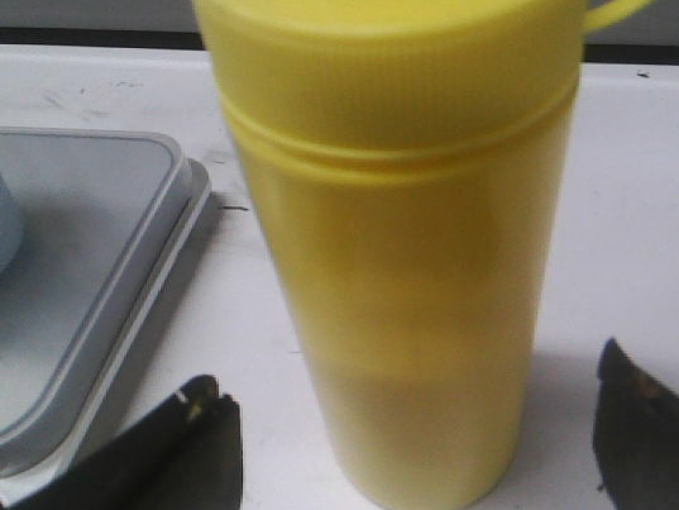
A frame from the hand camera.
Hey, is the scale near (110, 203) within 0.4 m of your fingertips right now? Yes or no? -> Yes
